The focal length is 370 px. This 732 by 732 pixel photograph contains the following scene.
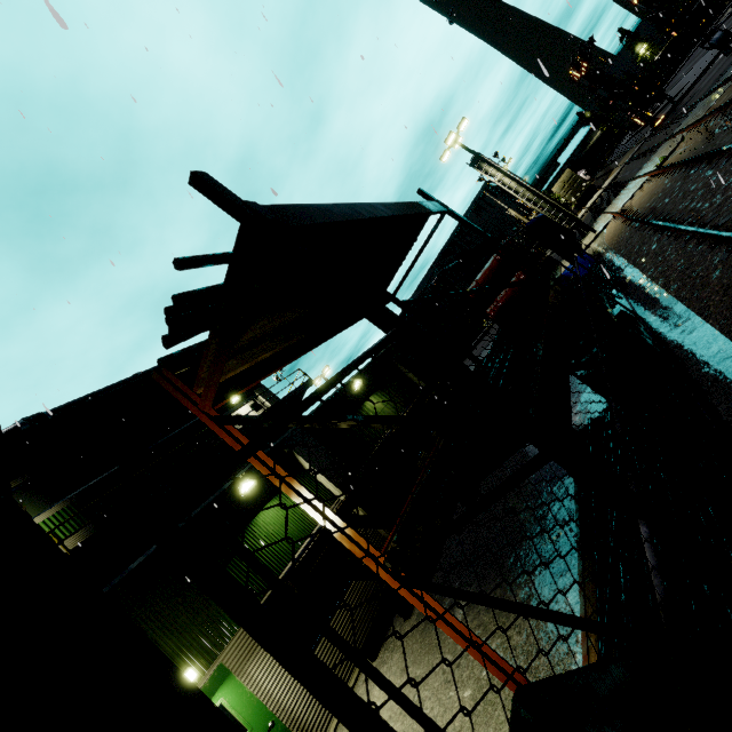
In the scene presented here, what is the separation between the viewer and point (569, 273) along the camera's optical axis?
61.5ft

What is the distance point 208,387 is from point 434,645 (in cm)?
590

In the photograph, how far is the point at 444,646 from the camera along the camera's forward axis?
5773 mm

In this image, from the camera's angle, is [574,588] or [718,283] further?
[718,283]

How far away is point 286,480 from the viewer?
10.4ft

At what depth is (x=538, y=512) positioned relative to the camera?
605 centimetres

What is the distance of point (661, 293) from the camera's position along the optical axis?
7699 millimetres

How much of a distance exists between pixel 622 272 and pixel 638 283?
7.19 feet

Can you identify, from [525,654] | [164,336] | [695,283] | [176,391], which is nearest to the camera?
[164,336]

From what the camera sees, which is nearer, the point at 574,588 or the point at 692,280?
the point at 574,588

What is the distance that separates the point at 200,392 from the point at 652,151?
105 feet

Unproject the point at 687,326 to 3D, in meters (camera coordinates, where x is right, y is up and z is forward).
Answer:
(5.22, 0.64, 5.94)

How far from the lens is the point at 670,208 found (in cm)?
1073

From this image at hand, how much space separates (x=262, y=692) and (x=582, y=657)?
21.9 feet

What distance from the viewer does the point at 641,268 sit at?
386 inches

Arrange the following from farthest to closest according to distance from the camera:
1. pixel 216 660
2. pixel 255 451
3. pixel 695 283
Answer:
1. pixel 216 660
2. pixel 695 283
3. pixel 255 451

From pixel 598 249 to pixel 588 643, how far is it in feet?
59.9

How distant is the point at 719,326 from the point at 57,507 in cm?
2035

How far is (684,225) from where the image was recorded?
802 centimetres

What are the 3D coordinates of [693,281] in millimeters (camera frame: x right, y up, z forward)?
(5886, 1510, 6574)

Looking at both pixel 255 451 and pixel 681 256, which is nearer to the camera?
pixel 255 451

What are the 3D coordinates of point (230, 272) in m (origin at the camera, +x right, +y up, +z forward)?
(-0.96, 0.66, 2.60)

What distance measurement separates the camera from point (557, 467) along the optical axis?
6523 mm
